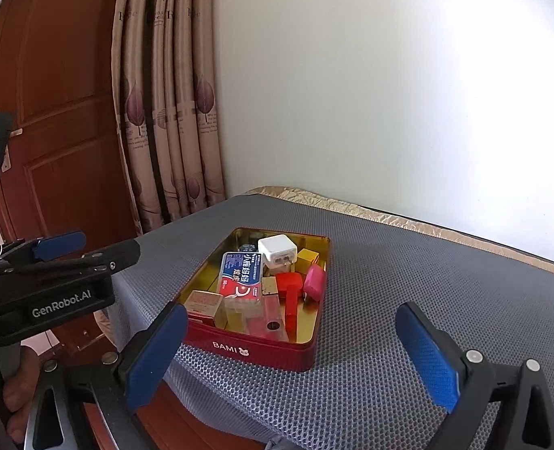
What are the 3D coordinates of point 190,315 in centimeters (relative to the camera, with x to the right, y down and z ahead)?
(-10.1, 10.4, 26.4)

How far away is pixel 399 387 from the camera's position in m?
0.201

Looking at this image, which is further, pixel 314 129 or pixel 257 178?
pixel 257 178

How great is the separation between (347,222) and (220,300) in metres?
0.390

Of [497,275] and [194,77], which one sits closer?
[497,275]

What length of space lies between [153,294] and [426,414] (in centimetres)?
42.3

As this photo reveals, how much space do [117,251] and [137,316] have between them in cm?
29.3

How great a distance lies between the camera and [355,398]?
0.199 metres

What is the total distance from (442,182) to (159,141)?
92.5 centimetres

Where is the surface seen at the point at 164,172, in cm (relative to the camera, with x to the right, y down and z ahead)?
(-43.0, -20.2, 86.6)

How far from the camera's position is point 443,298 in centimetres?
31.6

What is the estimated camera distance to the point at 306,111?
698 mm

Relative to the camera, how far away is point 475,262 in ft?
1.264

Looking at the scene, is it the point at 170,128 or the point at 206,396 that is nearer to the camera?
the point at 206,396

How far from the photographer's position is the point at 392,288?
358 mm

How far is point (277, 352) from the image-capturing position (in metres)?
0.227

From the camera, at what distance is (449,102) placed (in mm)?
429
